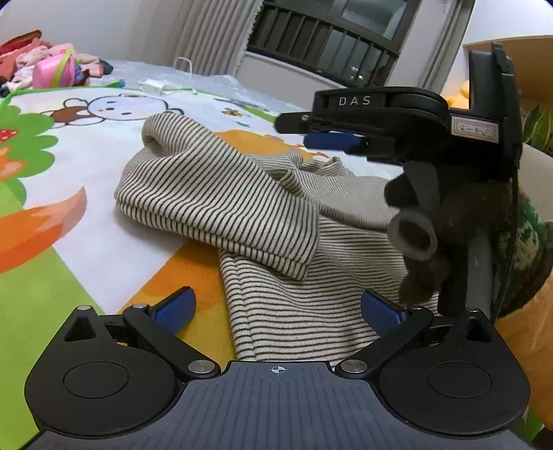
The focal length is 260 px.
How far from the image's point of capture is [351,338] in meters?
0.149

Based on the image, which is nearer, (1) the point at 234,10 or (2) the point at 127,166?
(2) the point at 127,166

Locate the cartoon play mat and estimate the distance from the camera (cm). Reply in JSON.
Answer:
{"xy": [103, 242], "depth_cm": 14.9}

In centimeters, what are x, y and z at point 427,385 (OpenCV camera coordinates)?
(3.7, 3.8, 4.7)

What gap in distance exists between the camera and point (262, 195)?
0.182m

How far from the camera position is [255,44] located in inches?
74.52

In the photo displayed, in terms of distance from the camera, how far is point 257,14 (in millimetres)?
1629

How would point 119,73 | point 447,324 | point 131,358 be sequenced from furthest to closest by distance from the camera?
point 119,73 > point 447,324 > point 131,358

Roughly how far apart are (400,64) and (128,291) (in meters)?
2.402

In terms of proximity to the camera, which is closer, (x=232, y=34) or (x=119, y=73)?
(x=119, y=73)

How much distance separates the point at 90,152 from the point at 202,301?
0.222 m

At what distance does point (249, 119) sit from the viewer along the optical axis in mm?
569

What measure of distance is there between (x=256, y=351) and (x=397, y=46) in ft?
8.124

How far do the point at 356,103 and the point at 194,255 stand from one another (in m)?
0.142

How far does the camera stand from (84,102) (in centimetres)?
34.7

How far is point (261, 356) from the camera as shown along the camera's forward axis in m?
0.123

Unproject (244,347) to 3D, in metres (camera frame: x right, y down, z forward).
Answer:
(-0.017, 0.062, 0.125)

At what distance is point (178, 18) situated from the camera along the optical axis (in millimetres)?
1550
